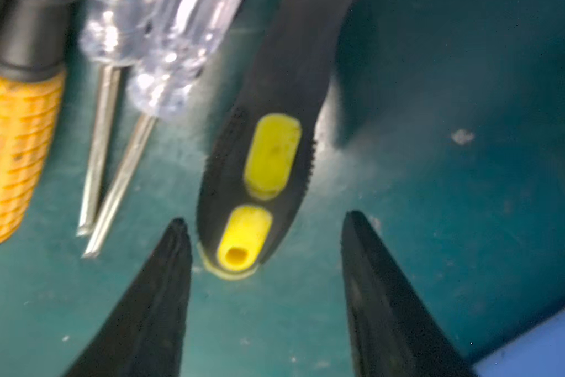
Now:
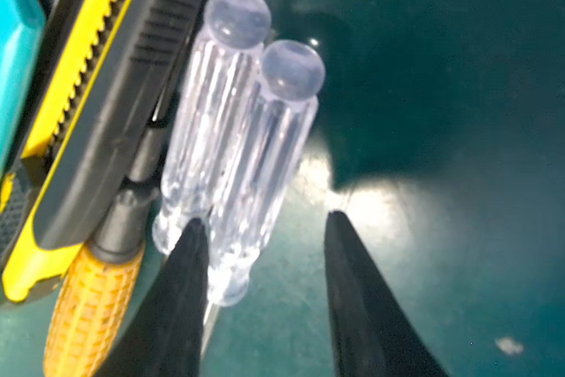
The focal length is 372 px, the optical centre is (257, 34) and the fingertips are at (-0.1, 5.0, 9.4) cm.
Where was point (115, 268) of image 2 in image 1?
[26, 88]
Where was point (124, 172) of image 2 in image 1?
out of view
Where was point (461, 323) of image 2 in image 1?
[417, 127]
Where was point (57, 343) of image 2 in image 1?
out of view
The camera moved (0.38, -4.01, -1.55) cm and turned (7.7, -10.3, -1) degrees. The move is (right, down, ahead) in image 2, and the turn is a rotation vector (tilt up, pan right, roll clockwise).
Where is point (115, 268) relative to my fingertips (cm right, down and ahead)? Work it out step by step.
In image 1: (26, 88)
Lens distortion: small, but non-square pixels can throw off triangulation
Depth by eye: about 10.5 cm
Right of the camera: about -4.0 cm
Down from the camera: about 6.2 cm
Offset = (right, down, depth) - fingertips = (-4.0, 6.2, 10.5) - (-0.1, 5.0, 9.4) = (-3.9, 1.2, 1.1) cm
Is that point where the fingertips would close? maybe
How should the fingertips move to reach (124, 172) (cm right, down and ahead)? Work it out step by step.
In image 1: out of view, so can't triangulate
Depth by eye: about 9.1 cm
Right of the camera: about -3.3 cm
Down from the camera: about 3.2 cm
Offset = (right, down, depth) - fingertips = (-3.3, 3.2, 9.1) - (-0.1, 5.0, 9.4) = (-3.2, -1.8, -0.3) cm
Is that point where the fingertips would close? no
